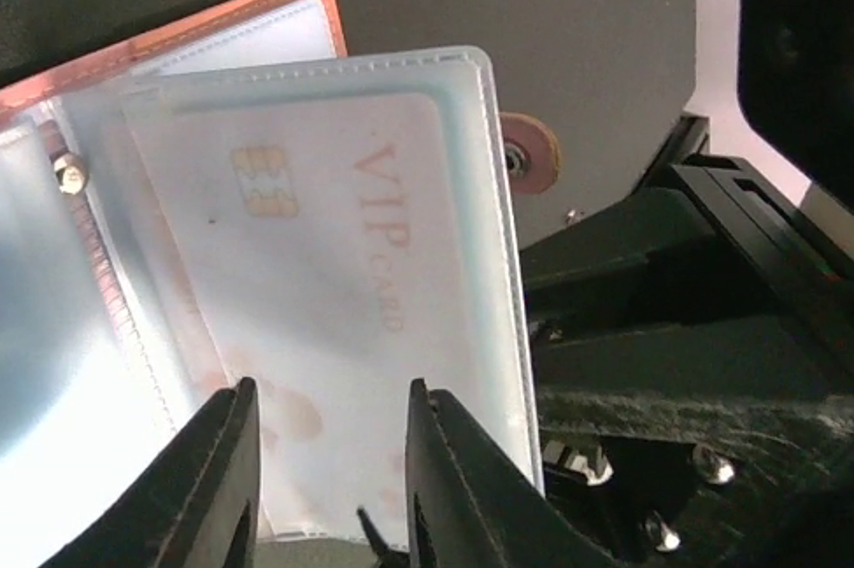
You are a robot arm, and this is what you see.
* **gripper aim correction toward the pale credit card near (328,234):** 0 inches to the left, 1 inch up.
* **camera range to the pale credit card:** 4 inches.
